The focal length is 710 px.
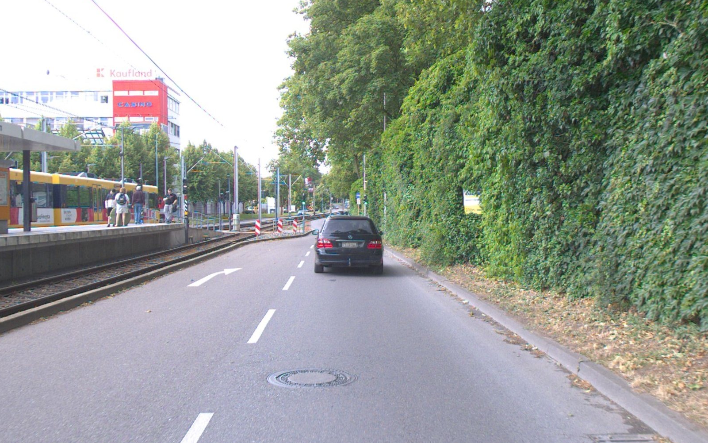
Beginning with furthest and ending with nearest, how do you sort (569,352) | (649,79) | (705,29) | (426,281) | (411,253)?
(411,253), (426,281), (649,79), (569,352), (705,29)

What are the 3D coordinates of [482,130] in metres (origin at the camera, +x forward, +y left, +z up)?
(14.38, -2.59, 1.76)

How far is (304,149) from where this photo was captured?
159 feet

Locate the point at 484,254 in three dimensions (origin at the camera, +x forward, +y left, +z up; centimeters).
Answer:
(1644, -302, -72)

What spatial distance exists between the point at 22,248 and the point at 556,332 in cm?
1323

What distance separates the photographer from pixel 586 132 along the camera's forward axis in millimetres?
9256

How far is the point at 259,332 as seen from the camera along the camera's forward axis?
929 centimetres

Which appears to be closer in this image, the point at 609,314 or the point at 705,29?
the point at 705,29

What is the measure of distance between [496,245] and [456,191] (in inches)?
148

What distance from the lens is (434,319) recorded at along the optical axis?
1063 cm

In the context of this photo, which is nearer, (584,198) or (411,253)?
(584,198)

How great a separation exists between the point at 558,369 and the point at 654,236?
197cm

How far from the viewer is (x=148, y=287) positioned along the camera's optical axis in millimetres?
14913

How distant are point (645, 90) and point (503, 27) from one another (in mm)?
3240

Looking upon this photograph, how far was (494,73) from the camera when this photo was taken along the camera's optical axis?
1166 cm

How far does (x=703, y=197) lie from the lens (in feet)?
23.0

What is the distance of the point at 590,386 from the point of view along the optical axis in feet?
21.4

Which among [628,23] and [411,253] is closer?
[628,23]

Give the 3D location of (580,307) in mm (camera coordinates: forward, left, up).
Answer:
(9790, -3100, -1127)

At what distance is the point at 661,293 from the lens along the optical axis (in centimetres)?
785

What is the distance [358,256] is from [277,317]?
22.2 feet

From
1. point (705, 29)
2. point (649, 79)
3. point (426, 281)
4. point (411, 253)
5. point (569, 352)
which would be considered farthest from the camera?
point (411, 253)

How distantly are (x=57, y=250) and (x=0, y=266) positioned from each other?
3571 mm
